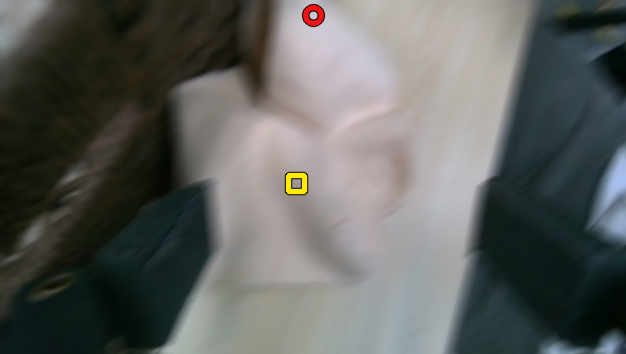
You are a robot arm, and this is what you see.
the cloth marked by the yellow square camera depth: 170 millimetres.
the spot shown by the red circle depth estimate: 151 millimetres.
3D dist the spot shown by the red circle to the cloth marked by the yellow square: 83 millimetres.
